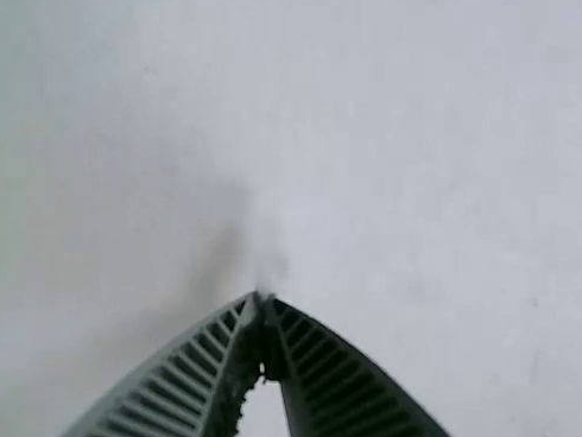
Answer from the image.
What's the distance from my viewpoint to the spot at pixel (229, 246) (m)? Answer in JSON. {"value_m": 0.133}
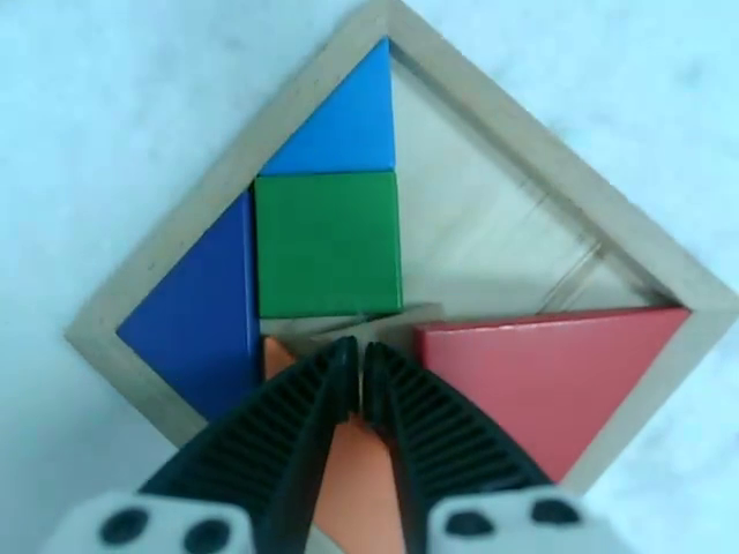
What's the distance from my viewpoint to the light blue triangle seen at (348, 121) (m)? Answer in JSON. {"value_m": 0.145}
